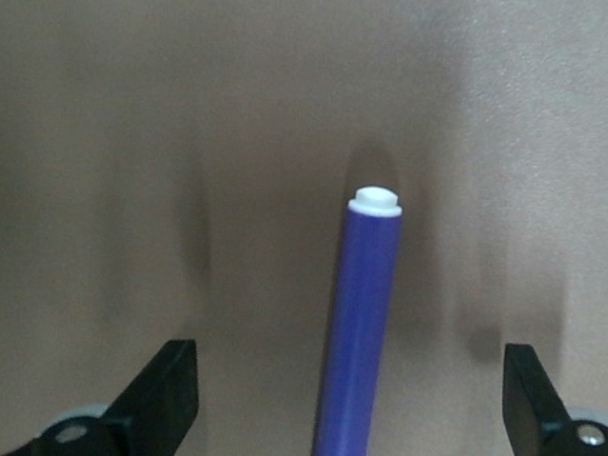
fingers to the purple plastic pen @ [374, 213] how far 48mm
